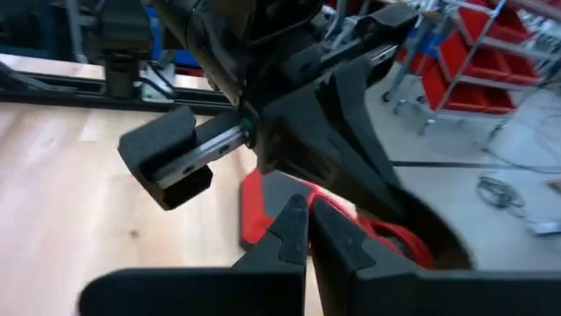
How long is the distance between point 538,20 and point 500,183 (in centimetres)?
158.6

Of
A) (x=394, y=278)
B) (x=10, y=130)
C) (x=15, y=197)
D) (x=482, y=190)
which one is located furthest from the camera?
(x=482, y=190)

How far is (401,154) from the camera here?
2302 millimetres

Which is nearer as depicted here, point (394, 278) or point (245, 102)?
point (394, 278)

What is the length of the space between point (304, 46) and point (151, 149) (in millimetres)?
93

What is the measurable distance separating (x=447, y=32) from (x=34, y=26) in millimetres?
3344

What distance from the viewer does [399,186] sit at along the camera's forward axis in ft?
0.442

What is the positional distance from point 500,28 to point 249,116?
3015mm

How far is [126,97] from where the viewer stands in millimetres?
476

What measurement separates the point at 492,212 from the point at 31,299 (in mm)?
2357

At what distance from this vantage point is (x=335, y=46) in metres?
0.162

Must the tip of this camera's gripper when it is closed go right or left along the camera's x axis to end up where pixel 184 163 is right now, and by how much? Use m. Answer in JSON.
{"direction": "left", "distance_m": 0.056}

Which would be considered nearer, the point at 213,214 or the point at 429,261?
the point at 429,261

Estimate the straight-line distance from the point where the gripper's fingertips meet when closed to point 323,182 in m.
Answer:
0.044

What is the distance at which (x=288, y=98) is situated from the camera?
13.5 cm

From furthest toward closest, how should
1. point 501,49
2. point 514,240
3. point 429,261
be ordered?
point 501,49 > point 514,240 > point 429,261

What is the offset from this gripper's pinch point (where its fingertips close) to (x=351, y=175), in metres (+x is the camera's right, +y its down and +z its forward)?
(0.022, -0.011, 0.025)

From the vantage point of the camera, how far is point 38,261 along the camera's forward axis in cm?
25.4

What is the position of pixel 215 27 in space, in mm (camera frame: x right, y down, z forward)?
(-36, -71, 152)

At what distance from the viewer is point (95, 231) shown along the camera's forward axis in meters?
0.291

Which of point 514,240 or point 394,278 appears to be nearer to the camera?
point 394,278

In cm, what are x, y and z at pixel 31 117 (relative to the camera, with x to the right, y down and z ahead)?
(-36.5, -6.2, 40.9)

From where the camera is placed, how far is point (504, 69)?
8.624 feet

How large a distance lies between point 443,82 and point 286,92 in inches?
117.17

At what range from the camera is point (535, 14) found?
7.755ft

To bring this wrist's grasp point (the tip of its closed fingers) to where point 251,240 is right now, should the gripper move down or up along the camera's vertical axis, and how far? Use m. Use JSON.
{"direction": "down", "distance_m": 0.070}

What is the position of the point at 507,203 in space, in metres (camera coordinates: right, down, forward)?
(1.651, 0.319, 2.060)
